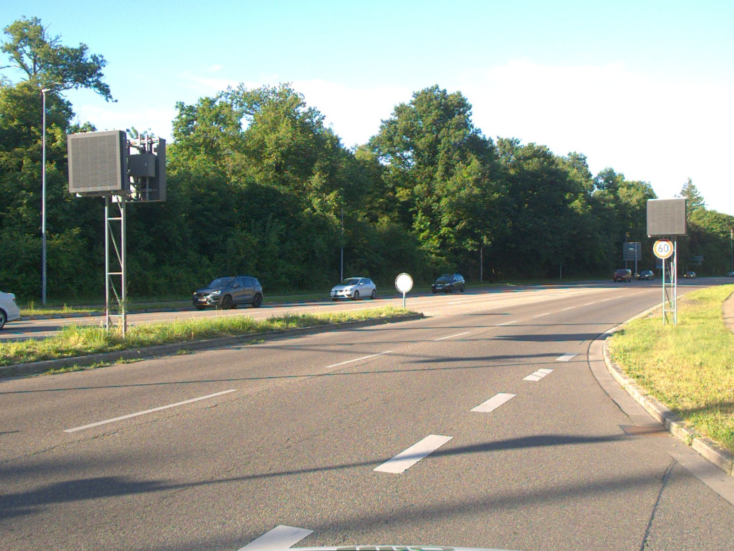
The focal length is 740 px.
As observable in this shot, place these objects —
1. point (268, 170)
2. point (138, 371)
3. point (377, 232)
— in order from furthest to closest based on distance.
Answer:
point (377, 232), point (268, 170), point (138, 371)

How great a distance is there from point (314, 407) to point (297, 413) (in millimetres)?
277

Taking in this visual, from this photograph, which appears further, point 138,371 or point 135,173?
point 135,173

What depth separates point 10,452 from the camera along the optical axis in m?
6.35

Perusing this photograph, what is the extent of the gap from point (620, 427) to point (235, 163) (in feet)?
178

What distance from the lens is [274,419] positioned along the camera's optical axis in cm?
792

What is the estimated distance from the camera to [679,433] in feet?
25.1

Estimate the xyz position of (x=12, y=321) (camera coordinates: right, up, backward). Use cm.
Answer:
(-1030, -126, -2138)

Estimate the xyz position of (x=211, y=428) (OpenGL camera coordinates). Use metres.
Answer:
(-1.56, -1.45, -7.40)

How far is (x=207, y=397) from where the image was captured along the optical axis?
9106 mm

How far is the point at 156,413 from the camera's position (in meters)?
8.16

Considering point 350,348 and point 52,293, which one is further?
point 52,293

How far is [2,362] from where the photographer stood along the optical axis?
1081cm

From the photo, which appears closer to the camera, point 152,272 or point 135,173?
point 135,173

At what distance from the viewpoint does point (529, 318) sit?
25447 millimetres

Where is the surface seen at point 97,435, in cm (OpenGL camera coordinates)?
(-255, -144, -698)

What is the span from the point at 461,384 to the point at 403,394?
127cm

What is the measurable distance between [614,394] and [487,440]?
3630 mm

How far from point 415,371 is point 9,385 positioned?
5.92 m

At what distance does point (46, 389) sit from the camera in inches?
376

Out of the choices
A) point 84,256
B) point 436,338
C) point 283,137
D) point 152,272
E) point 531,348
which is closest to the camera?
point 531,348

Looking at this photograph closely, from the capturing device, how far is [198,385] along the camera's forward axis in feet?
33.0

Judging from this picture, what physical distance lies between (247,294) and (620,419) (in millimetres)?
30706
